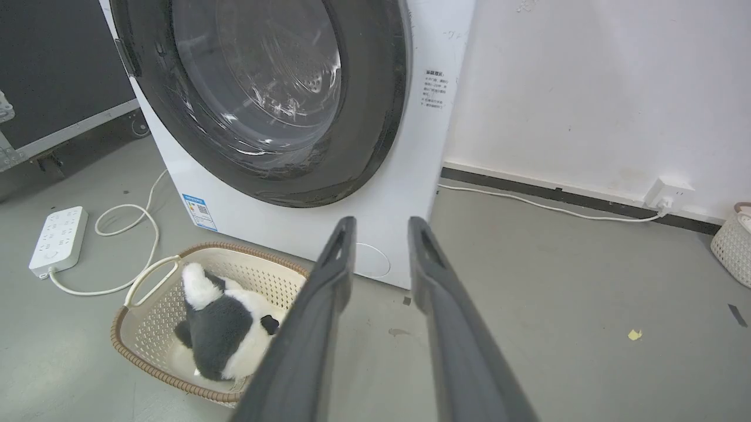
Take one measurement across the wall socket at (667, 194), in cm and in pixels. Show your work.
Real size ~ 12.9 cm
Endpoints: (649, 190), (691, 201)
Size in pixels = sqrt((691 - 649)**2 + (201 - 190)**2) = 43 px
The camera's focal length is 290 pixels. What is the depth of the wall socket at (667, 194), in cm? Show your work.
Depth = focal length * real size / size in pixels = 290 * 12.9 / 43 = 87.0 cm
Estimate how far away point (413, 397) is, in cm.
51.9
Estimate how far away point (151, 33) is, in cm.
44.3
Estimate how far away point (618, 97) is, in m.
0.756
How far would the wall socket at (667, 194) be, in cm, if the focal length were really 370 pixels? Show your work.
Depth = focal length * real size / size in pixels = 370 * 12.9 / 43 = 111.0 cm
